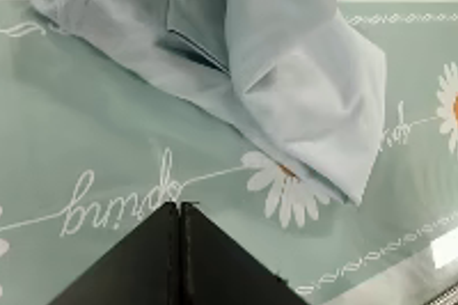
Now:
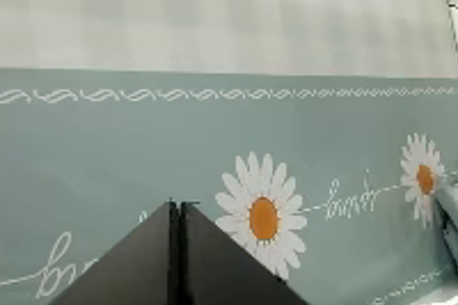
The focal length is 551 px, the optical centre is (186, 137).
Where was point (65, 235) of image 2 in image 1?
[87, 173]
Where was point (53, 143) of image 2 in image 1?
[72, 78]
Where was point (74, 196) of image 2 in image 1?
[95, 133]
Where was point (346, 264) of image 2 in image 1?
[378, 199]
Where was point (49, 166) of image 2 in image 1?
[68, 102]
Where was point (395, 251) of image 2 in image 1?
[428, 185]
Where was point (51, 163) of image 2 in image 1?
[70, 100]
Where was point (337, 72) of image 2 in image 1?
out of view
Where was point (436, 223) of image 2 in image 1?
out of view
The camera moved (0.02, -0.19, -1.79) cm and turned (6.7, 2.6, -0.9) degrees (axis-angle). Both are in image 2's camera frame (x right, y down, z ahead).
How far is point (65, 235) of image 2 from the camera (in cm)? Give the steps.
In image 1: (87, 173)
Lens distortion: small
With the camera's turn undone = (87, 173) rotated by (-6.7, -2.6, 0.9) degrees = (58, 237)
Disparity in x = 58 - 65 = -7 px, too small to triangulate
Depth ~ 35.6 cm
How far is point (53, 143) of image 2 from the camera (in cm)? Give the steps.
In image 1: (72, 78)
Lens distortion: small
With the camera's turn undone = (72, 78) rotated by (-6.7, -2.6, 0.9) degrees = (47, 140)
Disparity in x = 47 - 53 = -6 px, too small to triangulate
Depth ~ 36.3 cm
